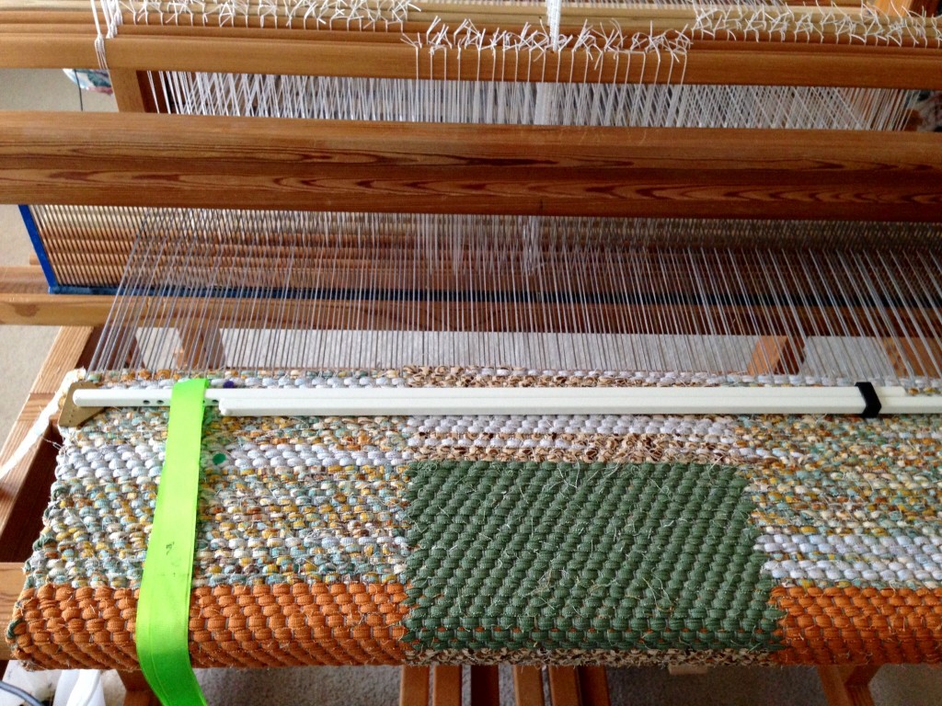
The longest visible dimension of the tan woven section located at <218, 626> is 25.9 cm.
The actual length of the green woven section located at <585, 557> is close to 24.1 cm.
